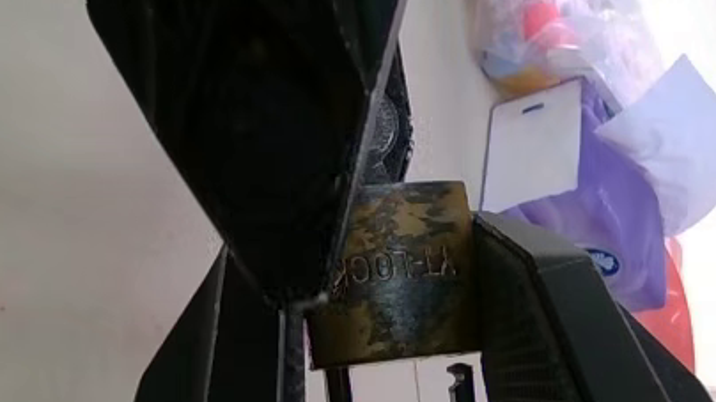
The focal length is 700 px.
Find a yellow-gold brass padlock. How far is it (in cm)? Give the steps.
Pixel: (403, 300)
Opposite edges: (387, 184), (394, 357)
Size in the image = √((394 − 387)² + (357 − 184)²) = 173 px
Real size ≈ 2.2 cm
Depth = focal length × real size ÷ size in the image = 700 × 2.2 ÷ 173 = 8.9 cm
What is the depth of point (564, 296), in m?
0.069
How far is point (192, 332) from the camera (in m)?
0.069
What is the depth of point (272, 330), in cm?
6.8
